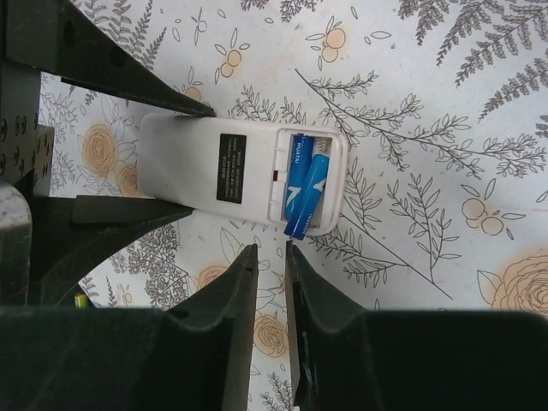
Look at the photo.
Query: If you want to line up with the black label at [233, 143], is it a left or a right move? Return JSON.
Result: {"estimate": "left"}
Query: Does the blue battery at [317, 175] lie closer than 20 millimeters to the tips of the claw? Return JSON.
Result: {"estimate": false}
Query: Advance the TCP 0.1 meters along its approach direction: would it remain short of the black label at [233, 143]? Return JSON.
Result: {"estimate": false}
